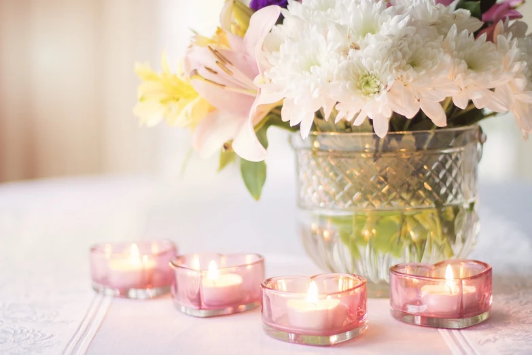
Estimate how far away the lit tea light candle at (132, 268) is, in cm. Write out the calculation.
Endpoints: (107, 264), (156, 264)
True size ≈ 4.0 cm
Apparent size = 156 - 107 = 49 px
Focal length ≈ 1160 px
Distance = focal length * true size / apparent size = 1160 * 4.0 / 49 = 94.7 cm
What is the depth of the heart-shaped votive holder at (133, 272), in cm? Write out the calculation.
Endpoints: (89, 253), (177, 253)
True size ≈ 7.1 cm
Apparent size = 177 - 89 = 88 px
Distance = focal length * true size / apparent size = 1160 * 7.1 / 88 = 93.6 cm
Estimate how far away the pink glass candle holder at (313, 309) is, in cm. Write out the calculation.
Endpoints: (260, 309), (366, 309)
True size ≈ 7.4 cm
Apparent size = 366 - 260 = 106 px
Distance = focal length * true size / apparent size = 1160 * 7.4 / 106 = 81.0 cm
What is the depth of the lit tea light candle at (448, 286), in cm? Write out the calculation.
Endpoints: (420, 289), (476, 289)
True size ≈ 4.0 cm
Apparent size = 476 - 420 = 56 px
Distance = focal length * true size / apparent size = 1160 * 4.0 / 56 = 82.9 cm
